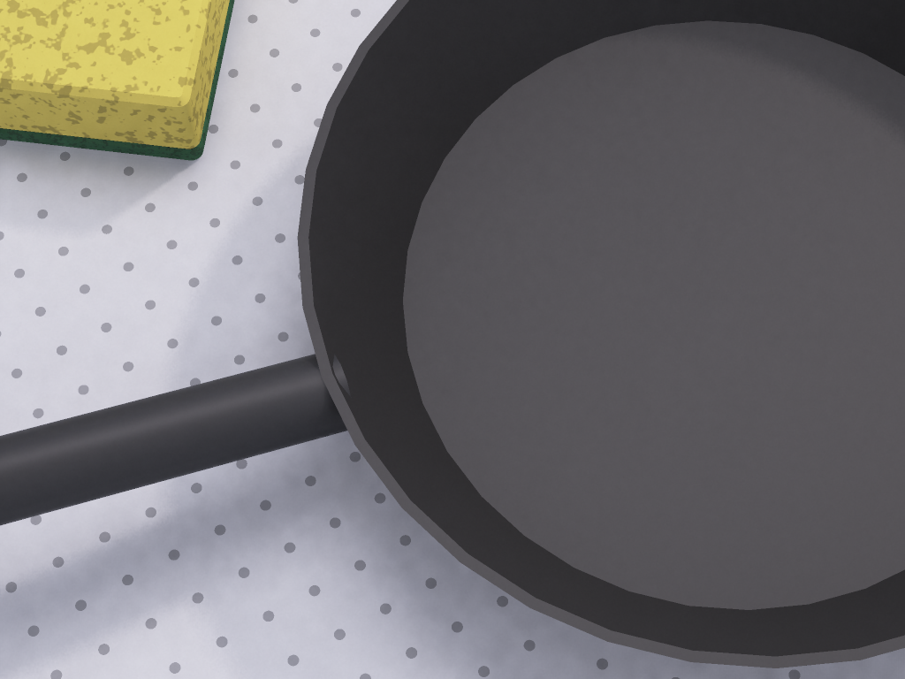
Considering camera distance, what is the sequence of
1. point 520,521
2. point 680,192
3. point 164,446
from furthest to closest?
point 680,192
point 520,521
point 164,446

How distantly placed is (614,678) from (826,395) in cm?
10.1

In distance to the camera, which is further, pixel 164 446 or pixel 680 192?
pixel 680 192

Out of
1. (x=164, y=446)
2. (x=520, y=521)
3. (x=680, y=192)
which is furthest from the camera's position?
(x=680, y=192)

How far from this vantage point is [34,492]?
1.693 feet

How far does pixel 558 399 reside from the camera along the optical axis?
58.0cm

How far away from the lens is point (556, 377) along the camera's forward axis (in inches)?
22.95

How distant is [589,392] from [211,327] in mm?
110

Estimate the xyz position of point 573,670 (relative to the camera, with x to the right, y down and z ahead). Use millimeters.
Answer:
(32, 89, 553)

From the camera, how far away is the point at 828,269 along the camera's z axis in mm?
596

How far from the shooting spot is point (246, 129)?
2.039ft

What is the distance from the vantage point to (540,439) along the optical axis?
1.887 feet

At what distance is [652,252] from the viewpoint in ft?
1.964

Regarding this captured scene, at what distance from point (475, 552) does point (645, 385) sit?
0.086 meters

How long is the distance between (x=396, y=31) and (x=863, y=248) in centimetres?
14.9

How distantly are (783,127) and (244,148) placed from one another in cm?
16.1

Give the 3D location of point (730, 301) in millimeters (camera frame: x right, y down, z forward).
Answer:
(80, -11, 592)

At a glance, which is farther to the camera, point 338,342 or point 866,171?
point 866,171

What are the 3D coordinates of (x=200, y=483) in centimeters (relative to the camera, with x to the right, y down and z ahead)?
(-7.0, 4.0, 57.6)

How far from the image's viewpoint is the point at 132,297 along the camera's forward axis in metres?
0.599

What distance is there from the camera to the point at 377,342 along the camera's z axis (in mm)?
572

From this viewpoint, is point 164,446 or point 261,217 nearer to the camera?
point 164,446

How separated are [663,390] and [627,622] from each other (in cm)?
8.4
